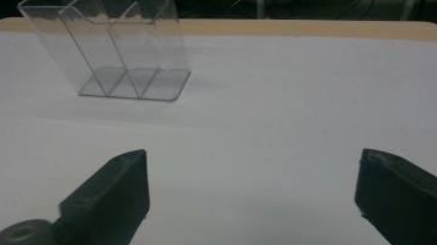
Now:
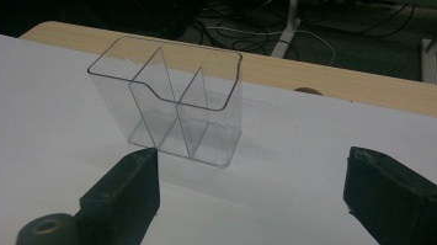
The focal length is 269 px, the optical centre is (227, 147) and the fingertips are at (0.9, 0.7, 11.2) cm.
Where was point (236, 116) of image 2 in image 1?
[179, 53]
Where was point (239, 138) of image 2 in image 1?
[187, 77]
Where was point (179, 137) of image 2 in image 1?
[127, 84]
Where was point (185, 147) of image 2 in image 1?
[133, 90]
